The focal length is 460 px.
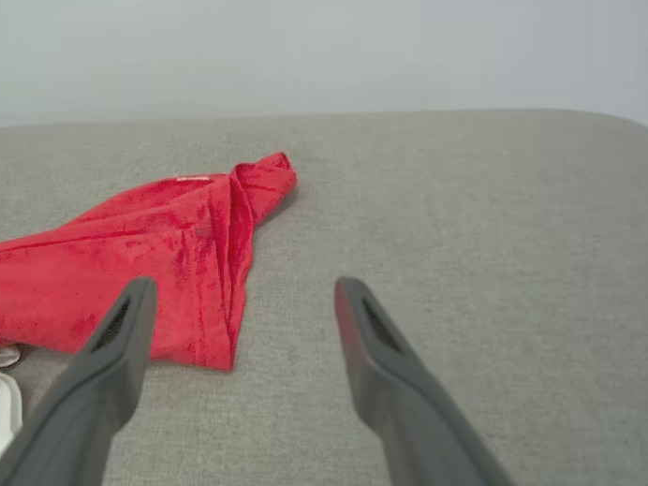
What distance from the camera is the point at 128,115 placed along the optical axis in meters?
0.607

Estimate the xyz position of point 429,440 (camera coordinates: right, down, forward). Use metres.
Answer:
(0.016, 0.030, 0.072)

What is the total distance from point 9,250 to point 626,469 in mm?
328

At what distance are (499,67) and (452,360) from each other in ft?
1.591

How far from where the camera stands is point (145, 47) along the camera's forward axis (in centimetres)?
55.4

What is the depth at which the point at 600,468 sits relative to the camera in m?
0.215

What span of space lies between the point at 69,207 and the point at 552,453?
1.077ft

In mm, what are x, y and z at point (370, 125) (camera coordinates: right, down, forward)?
(41, -110, 447)

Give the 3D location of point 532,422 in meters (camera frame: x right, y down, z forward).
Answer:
(0.095, 0.084, 0.228)

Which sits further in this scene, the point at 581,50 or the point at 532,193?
the point at 581,50

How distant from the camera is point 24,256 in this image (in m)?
0.239

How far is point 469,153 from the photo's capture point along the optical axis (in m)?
0.403

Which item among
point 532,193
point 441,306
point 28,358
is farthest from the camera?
point 532,193

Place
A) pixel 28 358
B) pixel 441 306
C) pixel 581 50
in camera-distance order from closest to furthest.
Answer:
pixel 28 358 → pixel 441 306 → pixel 581 50

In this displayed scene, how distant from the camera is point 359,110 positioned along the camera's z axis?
635 millimetres

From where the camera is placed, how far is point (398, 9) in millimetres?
563

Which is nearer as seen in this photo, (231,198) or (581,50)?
(231,198)

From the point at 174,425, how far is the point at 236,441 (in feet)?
0.100

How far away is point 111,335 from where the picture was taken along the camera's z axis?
0.284ft

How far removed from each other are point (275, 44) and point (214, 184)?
0.346 metres

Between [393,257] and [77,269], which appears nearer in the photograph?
[77,269]

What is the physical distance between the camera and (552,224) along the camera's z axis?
33.7 cm

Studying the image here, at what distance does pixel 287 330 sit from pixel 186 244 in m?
0.077
